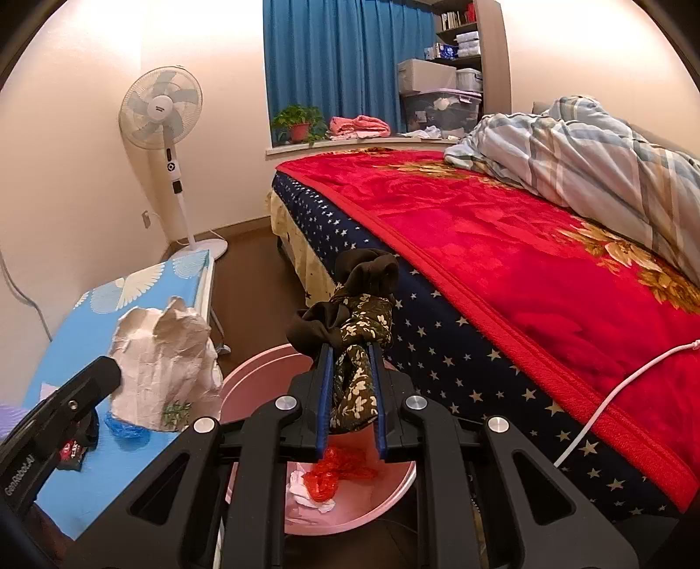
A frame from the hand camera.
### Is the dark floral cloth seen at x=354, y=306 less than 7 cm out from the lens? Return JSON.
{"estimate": false}

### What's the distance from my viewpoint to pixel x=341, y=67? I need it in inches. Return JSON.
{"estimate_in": 69.3}

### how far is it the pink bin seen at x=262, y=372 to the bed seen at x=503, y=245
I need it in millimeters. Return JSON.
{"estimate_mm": 339}

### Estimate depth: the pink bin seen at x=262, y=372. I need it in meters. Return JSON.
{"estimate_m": 0.342}

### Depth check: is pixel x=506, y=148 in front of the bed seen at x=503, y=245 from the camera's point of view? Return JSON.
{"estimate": false}

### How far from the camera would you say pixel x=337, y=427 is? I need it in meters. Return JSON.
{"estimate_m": 0.094}

